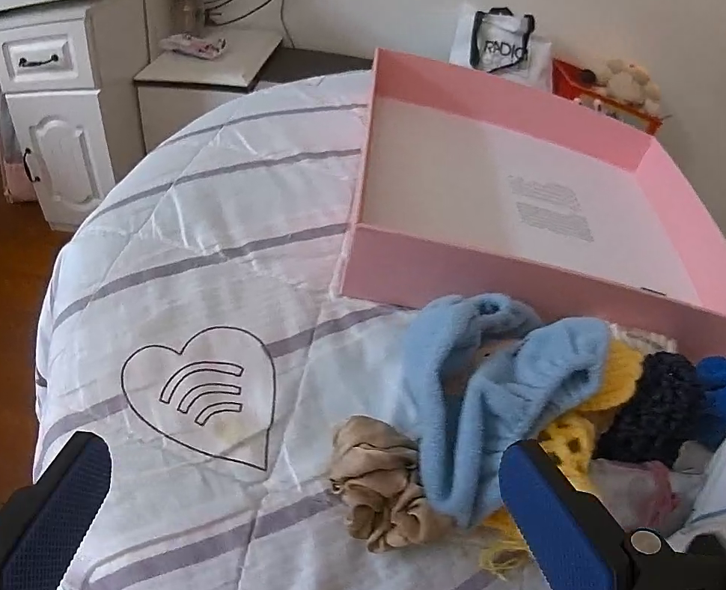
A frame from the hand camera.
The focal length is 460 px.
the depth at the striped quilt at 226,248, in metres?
about 0.221 m
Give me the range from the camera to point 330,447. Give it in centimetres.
about 16.7 cm
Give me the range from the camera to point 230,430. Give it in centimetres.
about 16.5 cm
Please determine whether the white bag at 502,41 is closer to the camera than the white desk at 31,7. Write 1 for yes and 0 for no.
0
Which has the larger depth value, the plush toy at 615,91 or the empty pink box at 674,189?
the plush toy
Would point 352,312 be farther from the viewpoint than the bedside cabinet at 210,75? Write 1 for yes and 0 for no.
0
